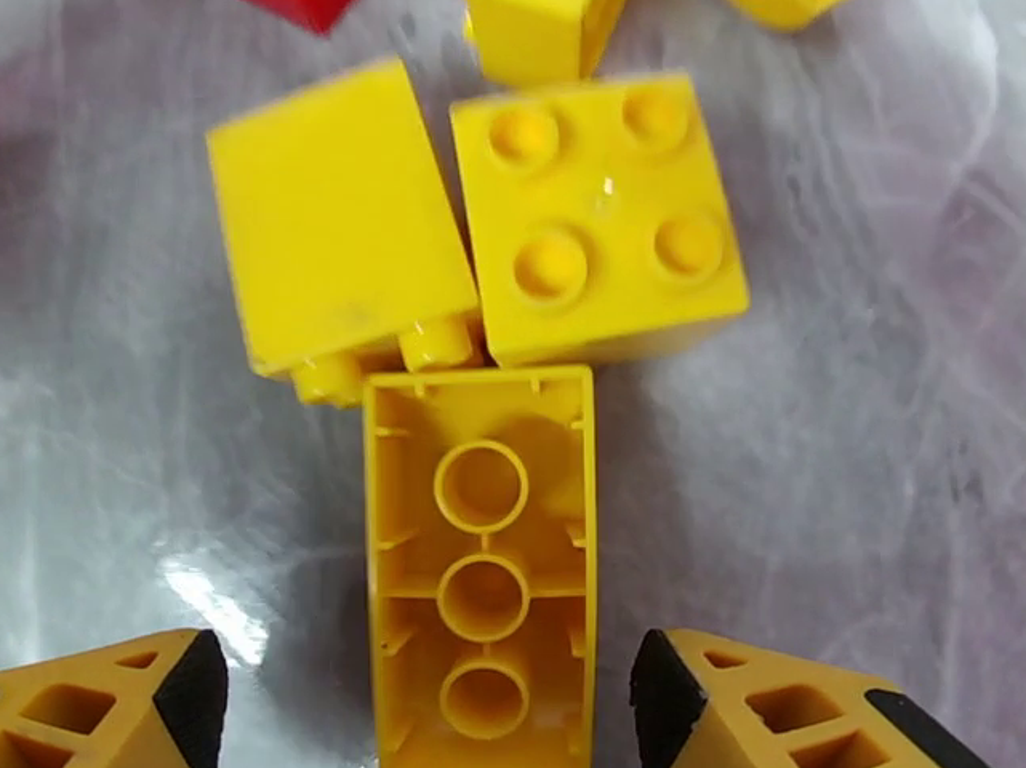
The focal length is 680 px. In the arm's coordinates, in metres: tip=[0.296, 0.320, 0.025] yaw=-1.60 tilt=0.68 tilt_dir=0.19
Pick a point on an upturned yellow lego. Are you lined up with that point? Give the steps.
Upturned yellow lego: pixel (482, 578)
Going straight down, the gripper lands at: (439, 667)
Gap right in the image ~ 0.006 m
Gap up in the image ~ 0.013 m
Image right, in the arm's axes = (cos(yaw), sin(yaw)) = (cos(-1.60), sin(-1.60)) = (-0.029, -1.000)
Image up, in the arm's axes = (-sin(yaw), cos(yaw)) = (1.000, -0.029)
Move = gap right * image right + gap up * image up = 0.006 * (-0.029, -1.000) + 0.013 * (1.000, -0.029) = (0.013, -0.006) m
Goal = tip + move = (0.296, 0.320) + (0.013, -0.006) = (0.309, 0.314) m
Distance to move = sqrt(0.013**2 + (-0.006)**2) = 0.014 m
Lined up (within 0.02 m)? 0.014 < 0.02, so yes
